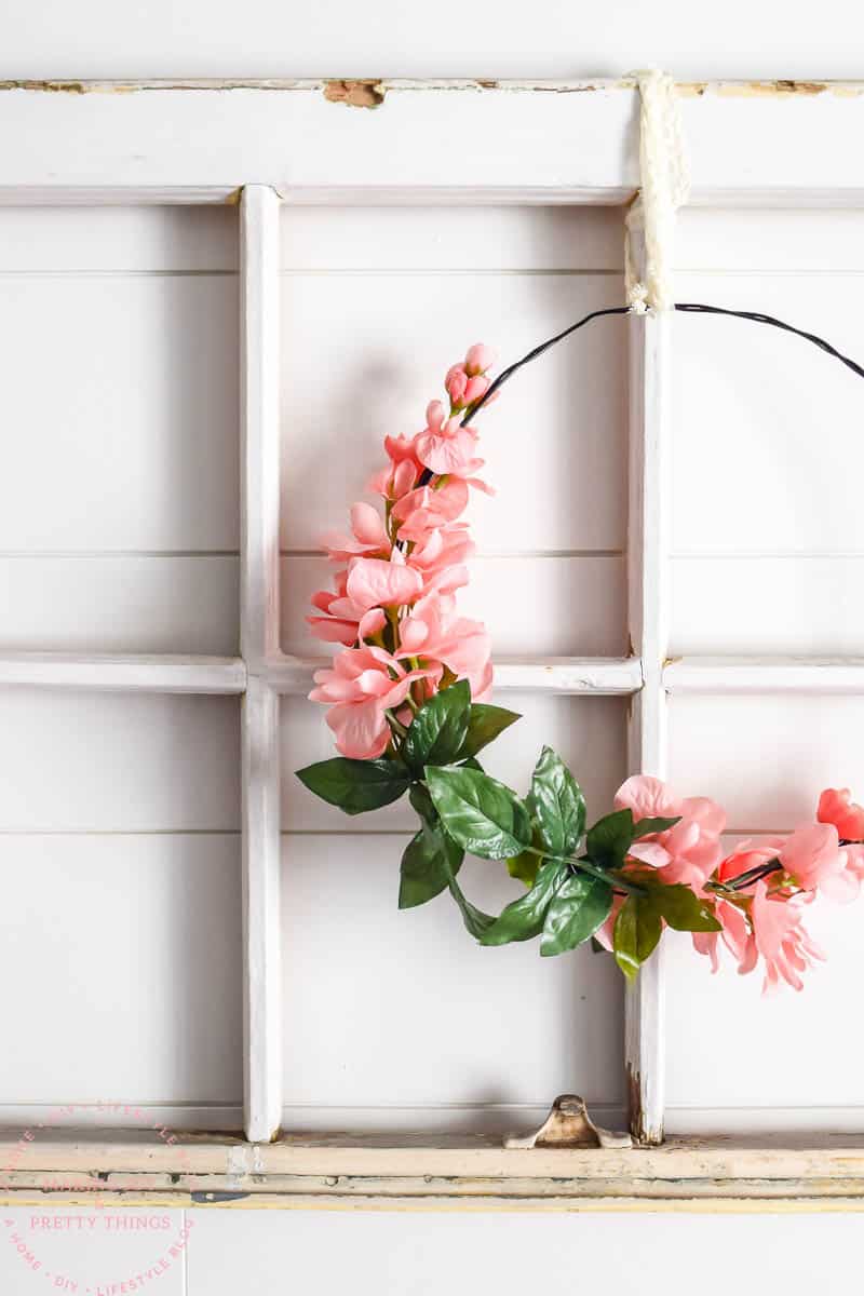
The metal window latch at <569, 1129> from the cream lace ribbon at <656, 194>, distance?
around 0.531 metres
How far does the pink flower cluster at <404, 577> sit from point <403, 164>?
around 0.242 metres
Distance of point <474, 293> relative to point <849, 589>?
around 0.280 metres
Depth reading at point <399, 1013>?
around 0.804 metres
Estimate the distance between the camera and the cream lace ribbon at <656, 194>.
around 0.749 metres
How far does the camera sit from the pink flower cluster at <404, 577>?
around 0.699 metres
